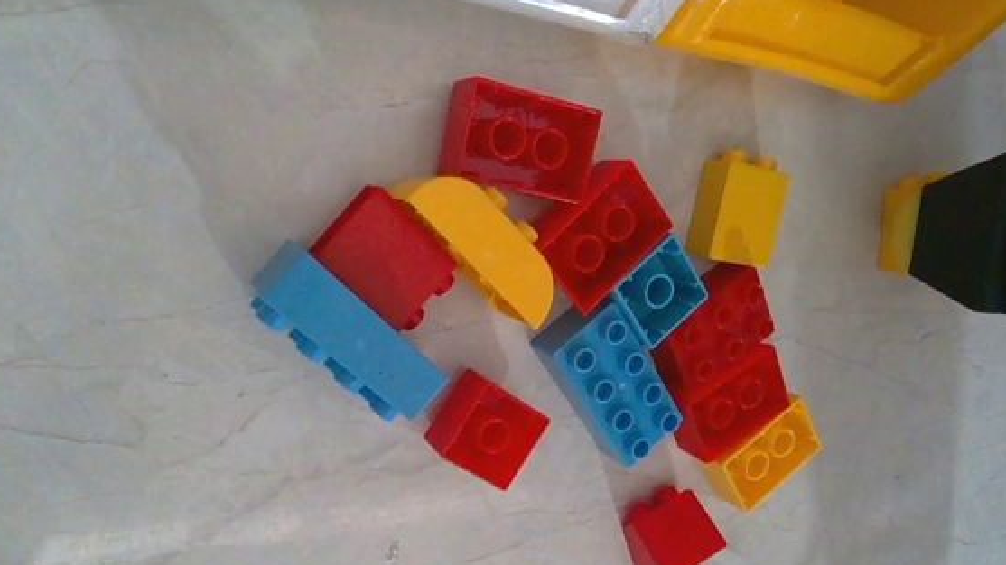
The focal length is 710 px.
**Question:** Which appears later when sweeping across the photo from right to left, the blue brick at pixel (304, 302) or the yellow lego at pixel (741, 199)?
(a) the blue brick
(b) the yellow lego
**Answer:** a

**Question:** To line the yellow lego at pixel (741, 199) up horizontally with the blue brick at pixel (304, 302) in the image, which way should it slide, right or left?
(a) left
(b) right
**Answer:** a

